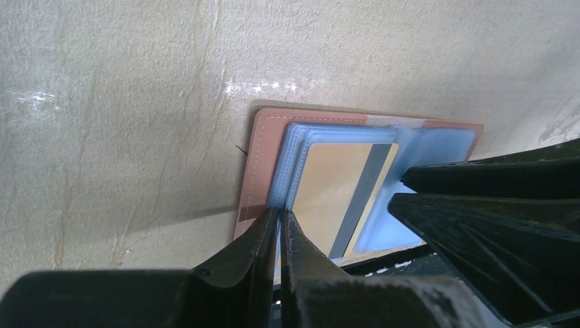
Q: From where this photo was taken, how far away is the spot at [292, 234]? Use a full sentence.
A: The estimated depth of the spot at [292, 234] from the camera is 0.10 metres.
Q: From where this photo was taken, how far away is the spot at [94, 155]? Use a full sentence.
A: The estimated depth of the spot at [94, 155] from the camera is 0.11 metres.
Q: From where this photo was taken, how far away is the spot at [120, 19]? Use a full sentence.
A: The estimated depth of the spot at [120, 19] from the camera is 0.09 metres.
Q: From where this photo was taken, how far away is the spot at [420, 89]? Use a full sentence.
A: The estimated depth of the spot at [420, 89] from the camera is 0.16 metres.
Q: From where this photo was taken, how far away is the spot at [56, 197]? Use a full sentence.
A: The estimated depth of the spot at [56, 197] from the camera is 0.11 metres.
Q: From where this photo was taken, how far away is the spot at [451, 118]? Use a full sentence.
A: The estimated depth of the spot at [451, 118] from the camera is 0.18 metres.
